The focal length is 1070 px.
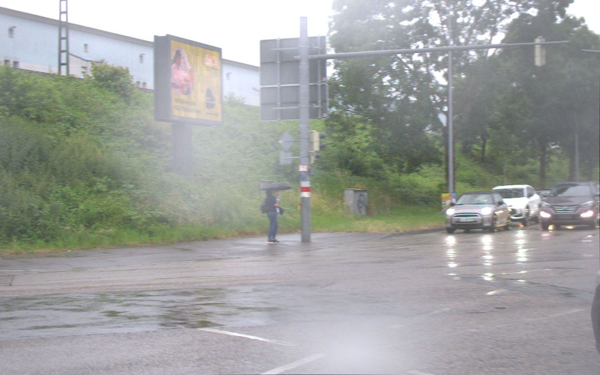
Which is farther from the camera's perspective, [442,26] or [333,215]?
[442,26]

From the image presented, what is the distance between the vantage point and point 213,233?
30623 millimetres

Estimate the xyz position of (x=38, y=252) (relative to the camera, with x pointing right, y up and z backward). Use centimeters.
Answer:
(-640, -168, -2639)

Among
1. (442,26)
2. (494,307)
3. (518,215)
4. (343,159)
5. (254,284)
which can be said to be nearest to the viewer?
(494,307)

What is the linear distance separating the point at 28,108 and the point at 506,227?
53.4 ft

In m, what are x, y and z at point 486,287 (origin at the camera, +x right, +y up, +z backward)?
(2.41, -1.33, -13.73)

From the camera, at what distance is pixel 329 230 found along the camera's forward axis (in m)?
35.4

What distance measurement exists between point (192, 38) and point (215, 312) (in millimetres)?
25088

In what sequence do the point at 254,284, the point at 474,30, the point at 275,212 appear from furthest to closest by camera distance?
the point at 474,30 > the point at 275,212 > the point at 254,284

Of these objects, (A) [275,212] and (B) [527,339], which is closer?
(B) [527,339]

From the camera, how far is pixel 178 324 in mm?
10437

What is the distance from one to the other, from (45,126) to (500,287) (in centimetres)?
2151

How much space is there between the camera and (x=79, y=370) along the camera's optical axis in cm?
840

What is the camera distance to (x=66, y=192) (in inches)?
1162

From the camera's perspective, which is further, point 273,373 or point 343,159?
point 343,159

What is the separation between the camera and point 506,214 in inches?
1446

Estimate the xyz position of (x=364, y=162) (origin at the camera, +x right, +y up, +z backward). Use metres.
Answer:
(3.36, 1.05, -54.40)

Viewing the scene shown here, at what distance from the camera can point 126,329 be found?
33.9 ft

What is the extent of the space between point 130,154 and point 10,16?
170 ft

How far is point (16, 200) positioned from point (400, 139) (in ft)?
79.7

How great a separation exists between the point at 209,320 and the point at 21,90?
79.4 feet

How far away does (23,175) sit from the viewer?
29321 mm

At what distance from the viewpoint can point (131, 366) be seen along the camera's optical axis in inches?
333
